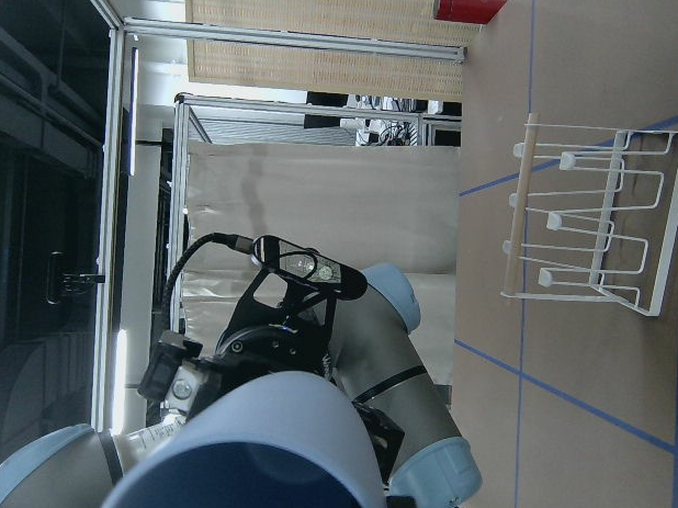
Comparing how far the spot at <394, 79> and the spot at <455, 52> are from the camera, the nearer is the spot at <455, 52>.
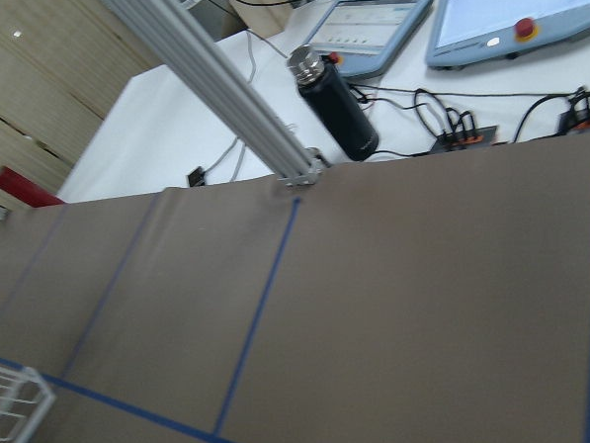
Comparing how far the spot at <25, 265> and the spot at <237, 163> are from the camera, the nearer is the spot at <237, 163>.
